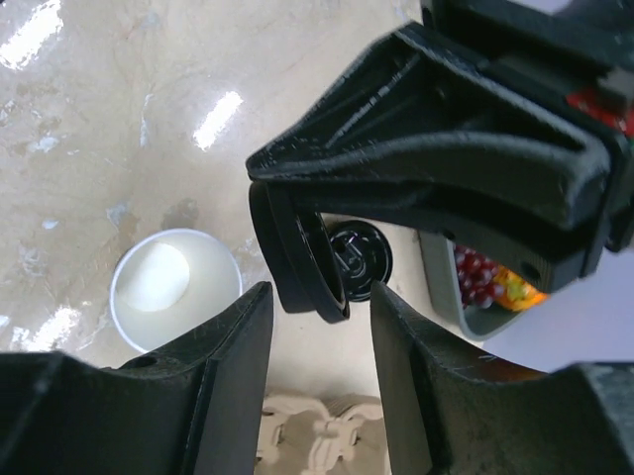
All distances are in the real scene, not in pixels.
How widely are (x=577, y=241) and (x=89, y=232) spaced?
327 millimetres

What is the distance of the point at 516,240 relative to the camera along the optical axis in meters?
0.125

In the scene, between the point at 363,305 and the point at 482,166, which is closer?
the point at 482,166

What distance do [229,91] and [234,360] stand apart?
0.337 meters

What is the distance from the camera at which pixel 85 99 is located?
301 millimetres

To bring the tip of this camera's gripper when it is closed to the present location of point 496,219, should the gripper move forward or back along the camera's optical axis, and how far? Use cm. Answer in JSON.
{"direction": "back", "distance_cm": 2.0}

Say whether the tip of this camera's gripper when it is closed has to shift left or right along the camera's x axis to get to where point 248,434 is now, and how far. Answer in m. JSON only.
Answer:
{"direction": "left", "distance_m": 0.018}

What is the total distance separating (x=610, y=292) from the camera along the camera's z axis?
0.565 metres

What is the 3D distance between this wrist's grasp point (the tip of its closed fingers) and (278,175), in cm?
4.8

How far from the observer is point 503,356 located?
617 mm

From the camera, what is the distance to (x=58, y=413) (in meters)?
0.035

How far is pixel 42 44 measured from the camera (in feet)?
0.929

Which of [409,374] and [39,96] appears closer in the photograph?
[409,374]

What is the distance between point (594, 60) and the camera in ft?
0.318

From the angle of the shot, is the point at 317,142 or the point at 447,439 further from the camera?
the point at 317,142

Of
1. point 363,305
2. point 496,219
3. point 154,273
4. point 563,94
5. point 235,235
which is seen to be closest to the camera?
point 563,94

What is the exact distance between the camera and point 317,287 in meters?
0.167

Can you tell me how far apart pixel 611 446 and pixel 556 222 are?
87 millimetres

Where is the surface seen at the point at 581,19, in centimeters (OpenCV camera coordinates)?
(7.9, -6.9, 11.9)

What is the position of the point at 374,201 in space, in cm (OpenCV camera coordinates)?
(1.9, -1.6, 15.0)

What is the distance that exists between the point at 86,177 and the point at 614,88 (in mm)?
335

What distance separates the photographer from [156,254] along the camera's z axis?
1.112 ft

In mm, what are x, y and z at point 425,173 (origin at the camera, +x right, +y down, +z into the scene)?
(33, -23, 127)

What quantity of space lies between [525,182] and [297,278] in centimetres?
9.5

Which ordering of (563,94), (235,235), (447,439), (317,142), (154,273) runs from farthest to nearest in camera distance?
(235,235), (154,273), (317,142), (563,94), (447,439)

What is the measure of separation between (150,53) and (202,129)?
0.237ft

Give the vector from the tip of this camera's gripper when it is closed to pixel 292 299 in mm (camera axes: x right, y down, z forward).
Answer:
(-13, 7, 22)
